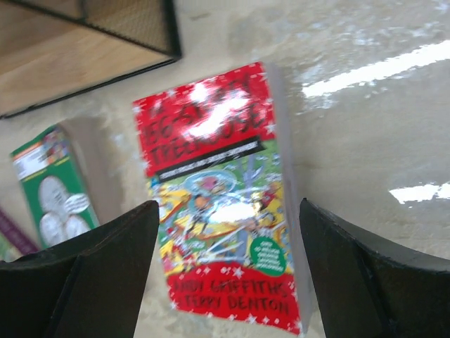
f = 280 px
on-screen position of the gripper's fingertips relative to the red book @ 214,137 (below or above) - Below
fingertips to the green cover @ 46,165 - 249 mm
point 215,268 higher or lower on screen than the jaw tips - Lower
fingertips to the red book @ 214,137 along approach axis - 71 mm
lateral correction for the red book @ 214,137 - Left
